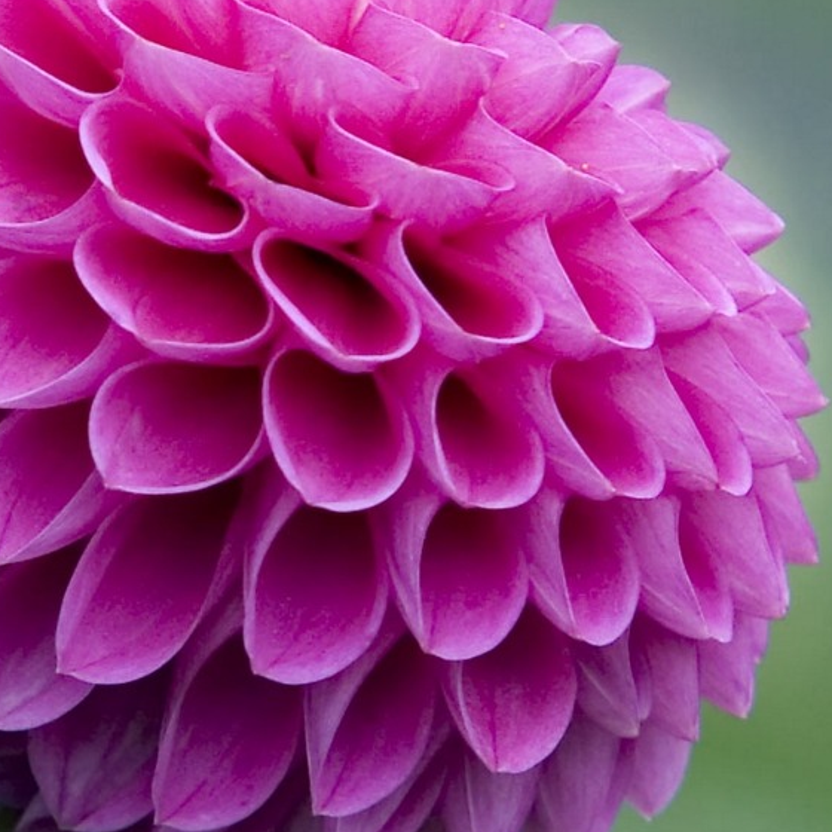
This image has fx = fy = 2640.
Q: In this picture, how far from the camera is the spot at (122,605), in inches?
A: 6.6 in
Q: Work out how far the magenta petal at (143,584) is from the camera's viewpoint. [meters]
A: 0.169 m
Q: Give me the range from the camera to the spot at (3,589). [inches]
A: 6.8 in
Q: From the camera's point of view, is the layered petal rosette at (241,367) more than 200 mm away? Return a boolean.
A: false
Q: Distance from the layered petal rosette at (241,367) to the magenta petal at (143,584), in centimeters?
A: 1.6 cm
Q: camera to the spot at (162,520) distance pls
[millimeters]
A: 172 mm
